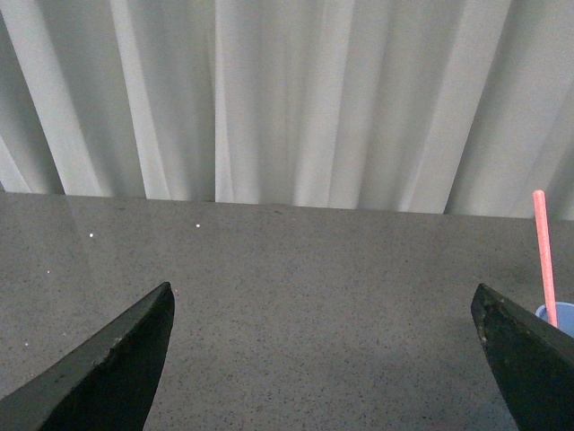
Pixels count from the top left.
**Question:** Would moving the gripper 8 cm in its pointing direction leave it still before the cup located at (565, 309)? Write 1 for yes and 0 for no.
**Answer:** 1

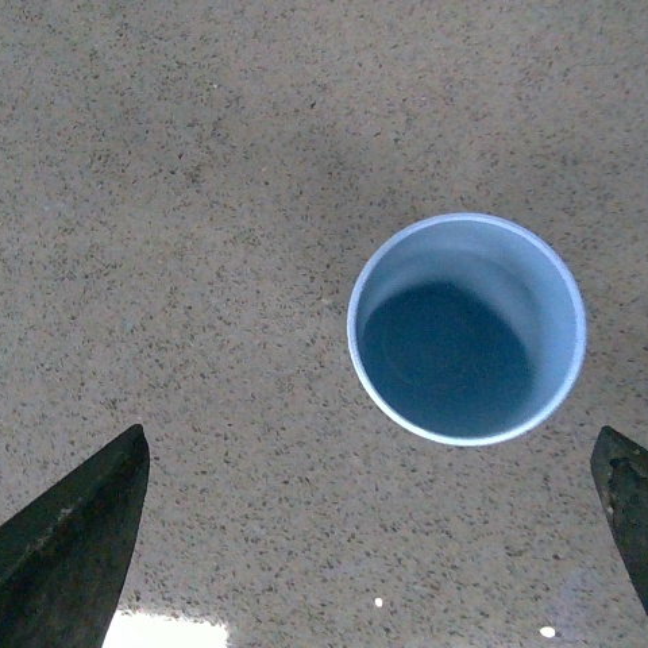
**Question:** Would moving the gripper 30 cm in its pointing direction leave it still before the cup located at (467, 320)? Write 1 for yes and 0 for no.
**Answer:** 0

